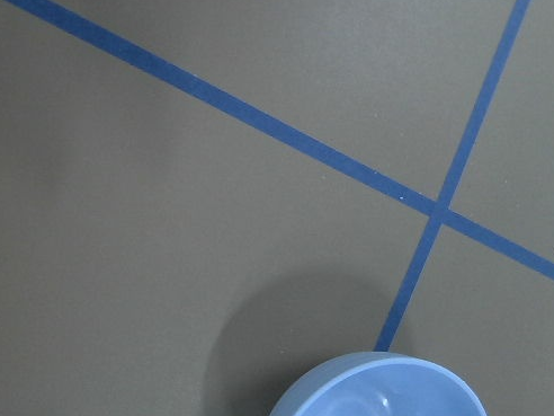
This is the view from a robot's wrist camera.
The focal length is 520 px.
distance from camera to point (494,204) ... 13.6 inches
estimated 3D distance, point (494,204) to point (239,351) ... 7.4 inches
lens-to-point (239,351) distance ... 11.6 inches
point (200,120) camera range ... 10.8 inches
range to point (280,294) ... 11.8 inches
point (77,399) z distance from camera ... 10.5 inches
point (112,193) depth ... 10.4 inches
